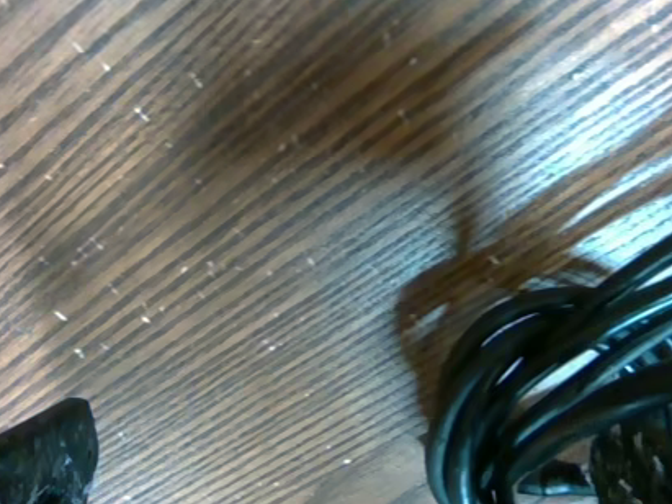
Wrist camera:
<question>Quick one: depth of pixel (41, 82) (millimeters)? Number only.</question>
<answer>102</answer>
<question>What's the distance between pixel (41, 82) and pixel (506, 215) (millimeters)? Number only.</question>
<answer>95</answer>
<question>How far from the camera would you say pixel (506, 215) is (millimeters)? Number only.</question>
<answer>108</answer>
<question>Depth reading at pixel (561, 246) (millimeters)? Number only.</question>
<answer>111</answer>
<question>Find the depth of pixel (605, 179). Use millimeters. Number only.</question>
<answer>104</answer>
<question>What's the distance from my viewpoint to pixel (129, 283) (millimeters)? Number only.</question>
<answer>122</answer>
